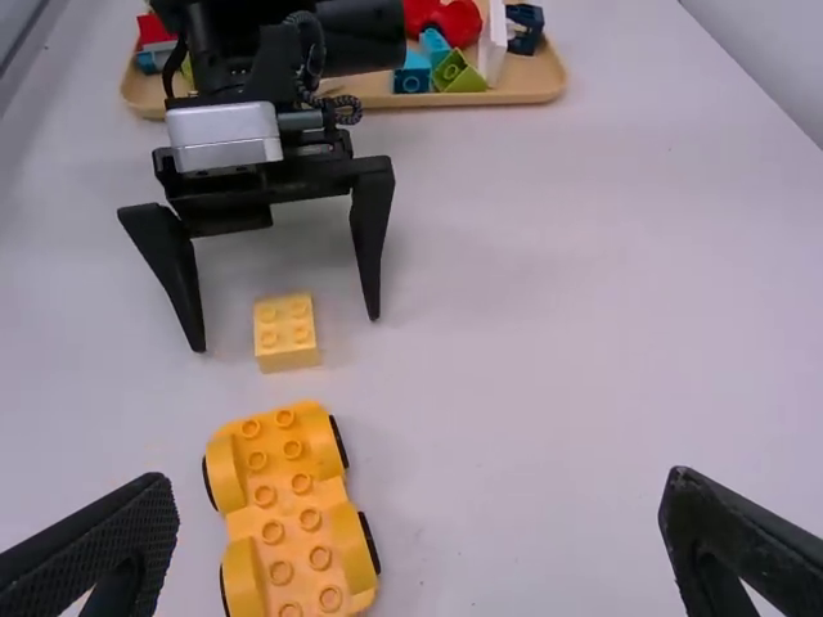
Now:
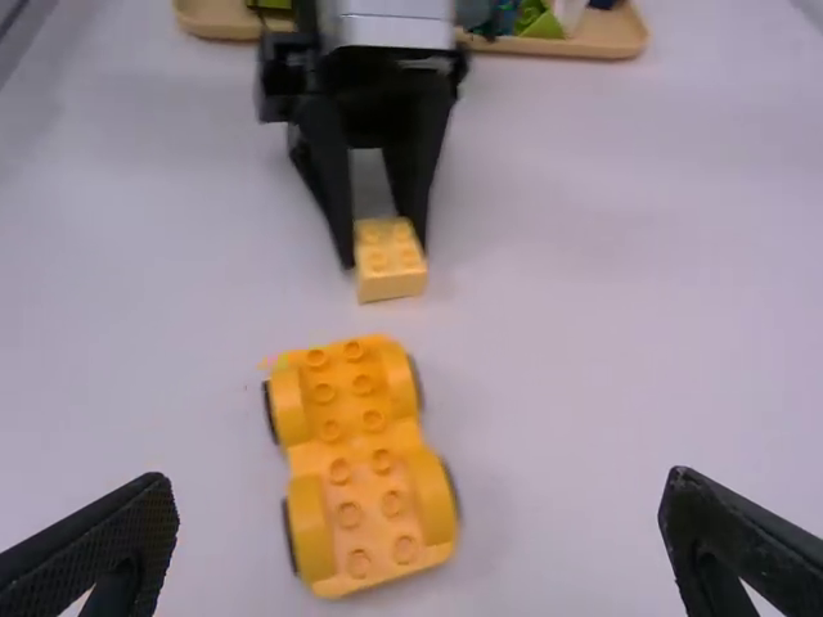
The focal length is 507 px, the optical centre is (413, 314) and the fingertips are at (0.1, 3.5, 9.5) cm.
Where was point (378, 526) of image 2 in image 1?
[307, 580]
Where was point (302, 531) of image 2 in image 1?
[235, 593]
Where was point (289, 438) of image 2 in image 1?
[225, 506]
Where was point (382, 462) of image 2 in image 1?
[309, 520]
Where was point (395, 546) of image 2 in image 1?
[321, 598]
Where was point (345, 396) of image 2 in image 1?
[276, 462]
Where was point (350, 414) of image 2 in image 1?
[281, 478]
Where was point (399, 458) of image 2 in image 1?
[324, 515]
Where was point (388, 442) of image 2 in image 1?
[315, 502]
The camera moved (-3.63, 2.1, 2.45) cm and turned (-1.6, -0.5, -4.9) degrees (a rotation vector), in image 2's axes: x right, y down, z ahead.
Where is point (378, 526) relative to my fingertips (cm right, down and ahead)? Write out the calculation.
In image 1: (307, 580)
Lens distortion: small
With the camera's turn undone = (307, 580) rotated by (1.6, 0.5, 4.9) degrees = (292, 552)
Disparity in x = 292 - 378 = -86 px
Pixels from centre = 292 - 413 = -121 px
Depth = (focal length * move right - pixels from centre * move ahead) / disparity = (507 * (-3.63) - (-121) * 2.45) / (-86) = (-1840.41 - (-296.45)) / (-86) = -1543.96 / (-86) = 18.0 cm
Right of the camera = (x - centre x) * depth / focal length = (378 - 413) * 18.0 / 507 = -1.2 cm
Down from the camera = (y - centre y) * depth / focal length = (526 - 314) * 18.0 / 507 = 7.5 cm
Offset = (right, down, depth) - fingertips = (-1.2, 7.5, 18.0) - (0.1, 3.5, 9.5) = (-1.3, 4.0, 8.5) cm
Between the fingers? no
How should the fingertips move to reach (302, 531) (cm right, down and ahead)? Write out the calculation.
In image 1: (235, 593)
Lens distortion: small
With the camera's turn undone = (235, 593) rotated by (1.6, 0.5, 4.9) degrees = (220, 558)
Disparity in x = 220 - 302 = -82 px
Pixels from centre = 220 - 413 = -193 px
Depth = (focal length * move right - pixels from centre * move ahead) / disparity = (507 * (-3.63) - (-193) * 2.45) / (-82) = (-1840.41 - (-472.85)) / (-82) = -1367.56 / (-82) = 16.7 cm
Right of the camera = (x - centre x) * depth / focal length = (302 - 413) * 16.7 / 507 = -3.7 cm
Down from the camera = (y - centre y) * depth / focal length = (531 - 314) * 16.7 / 507 = 7.1 cm
Offset = (right, down, depth) - fingertips = (-3.7, 7.1, 16.7) - (0.1, 3.5, 9.5) = (-3.8, 3.6, 7.2) cm
Between the fingers? no
